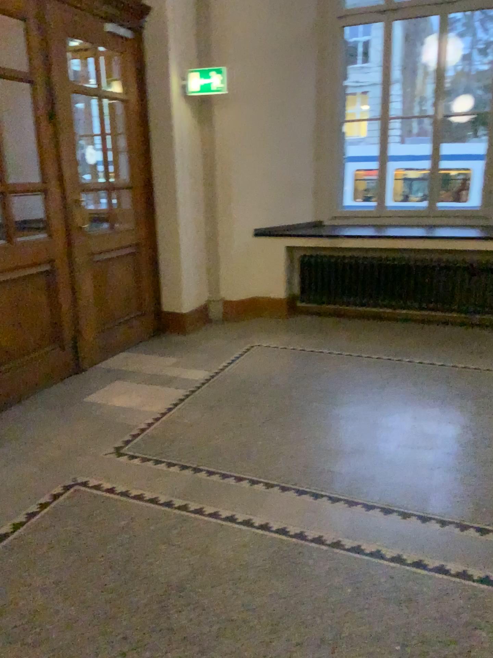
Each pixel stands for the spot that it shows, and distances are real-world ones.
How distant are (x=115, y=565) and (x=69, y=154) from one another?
295cm

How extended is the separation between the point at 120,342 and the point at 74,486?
2.22 m

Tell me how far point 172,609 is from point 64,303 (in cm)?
268

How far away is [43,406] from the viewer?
3.62 metres

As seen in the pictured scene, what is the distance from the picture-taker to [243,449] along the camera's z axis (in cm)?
301

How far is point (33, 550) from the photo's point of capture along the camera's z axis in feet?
7.29

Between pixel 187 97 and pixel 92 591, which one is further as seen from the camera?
pixel 187 97

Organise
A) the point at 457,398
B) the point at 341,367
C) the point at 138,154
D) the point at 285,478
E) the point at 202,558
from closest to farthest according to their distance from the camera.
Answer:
the point at 202,558
the point at 285,478
the point at 457,398
the point at 341,367
the point at 138,154

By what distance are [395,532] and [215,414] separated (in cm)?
147

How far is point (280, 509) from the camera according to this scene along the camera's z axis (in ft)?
8.10

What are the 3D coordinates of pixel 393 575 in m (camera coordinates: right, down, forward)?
(0.56, 0.96, 2.05)

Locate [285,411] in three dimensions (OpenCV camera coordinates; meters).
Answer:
(0.25, 0.57, 3.48)

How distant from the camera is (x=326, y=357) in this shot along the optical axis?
446 centimetres

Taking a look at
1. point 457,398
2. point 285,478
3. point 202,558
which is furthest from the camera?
point 457,398

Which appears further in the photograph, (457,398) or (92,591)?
(457,398)

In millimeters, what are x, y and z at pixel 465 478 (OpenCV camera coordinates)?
(1089, 775, 2695)

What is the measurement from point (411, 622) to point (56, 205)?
338 cm

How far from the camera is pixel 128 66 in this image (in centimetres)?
452

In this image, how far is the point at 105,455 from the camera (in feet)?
9.73

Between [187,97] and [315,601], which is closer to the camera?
[315,601]

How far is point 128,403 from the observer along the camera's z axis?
11.9 ft

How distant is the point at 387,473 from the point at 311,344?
6.92ft

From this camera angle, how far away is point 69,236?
4.06 m
